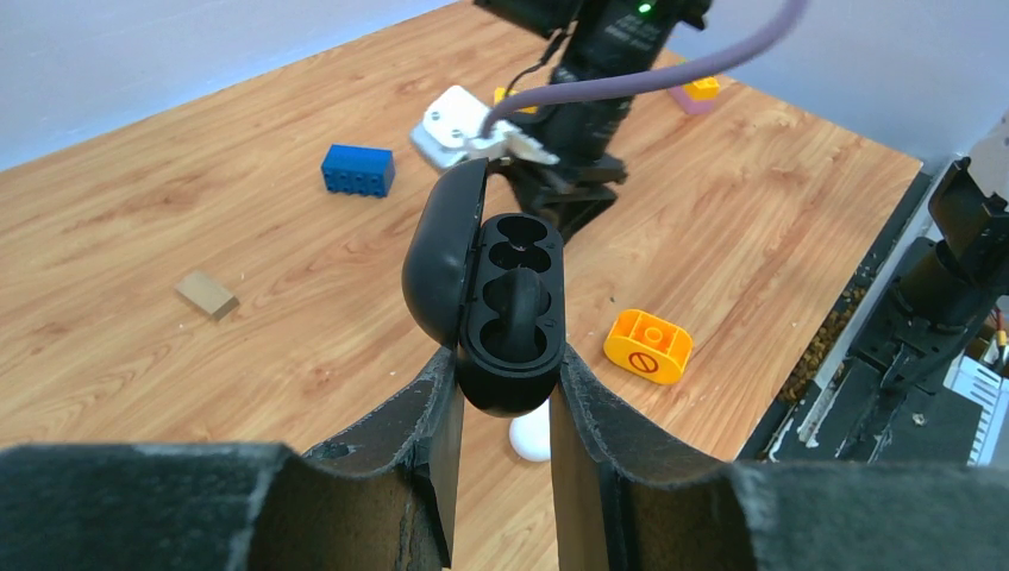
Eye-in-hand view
Q: How wide should I open the fingers to get around the blue brick?
A: 4.6 centimetres.
Q: Quick question, how long is the blue brick?
A: 7.1 centimetres.
